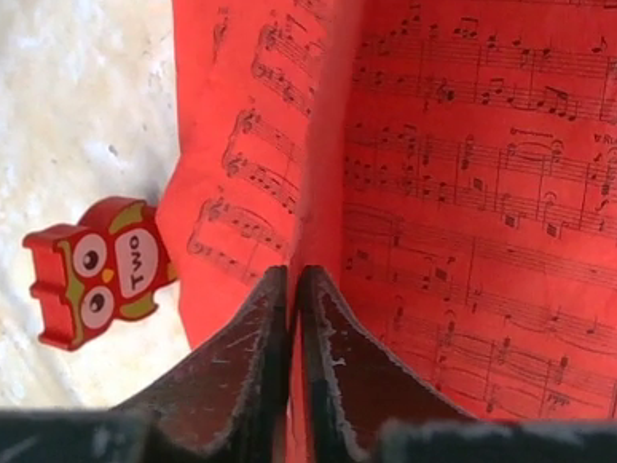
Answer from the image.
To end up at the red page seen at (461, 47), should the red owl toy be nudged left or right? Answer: right
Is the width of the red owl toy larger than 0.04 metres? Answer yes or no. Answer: yes
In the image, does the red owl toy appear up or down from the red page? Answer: down
